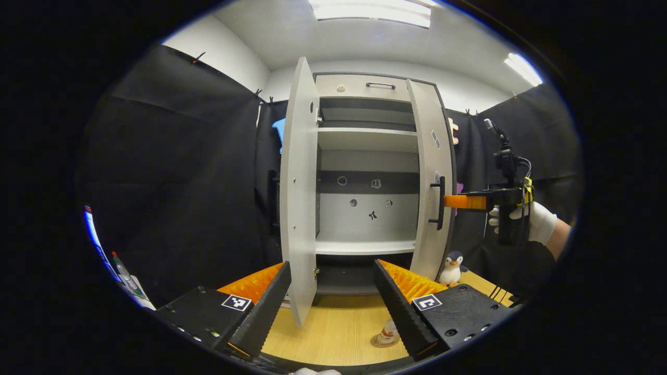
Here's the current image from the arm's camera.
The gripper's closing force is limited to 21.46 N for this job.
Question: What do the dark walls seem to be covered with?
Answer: Black fabric

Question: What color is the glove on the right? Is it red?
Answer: No, the glove on the hand at the right is white.

Question: depth of point (260, 257)
Answer in inches. Answer in JSON.
Answer: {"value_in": 42.1}

Question: In this picture, how far from the camera is point (459, 100)? Answer in inches. Answer in JSON.
Answer: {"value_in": 50.3}

Question: Range to point (447, 84)? Answer in inches. Answer in JSON.
Answer: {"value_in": 50.5}

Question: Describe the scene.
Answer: A fisheye view shows a light-colored cabinet with its doors open, set against dark-draped walls. Two gripper jaws with orange inner surfaces reach in from the bottom, and a gloved hand holds another device with an orange tip near the right door. A small penguin toy sits by the cabinet on a wood-look surface.

Question: Does the camera see the penguin toy at (452, 266) from a shorter distance than point (263, 72)? Answer in JSON.
Answer: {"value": true}

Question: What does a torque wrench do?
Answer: It tightens a fastener to a chosen amount of torque.

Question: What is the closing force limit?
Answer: 21.46 N

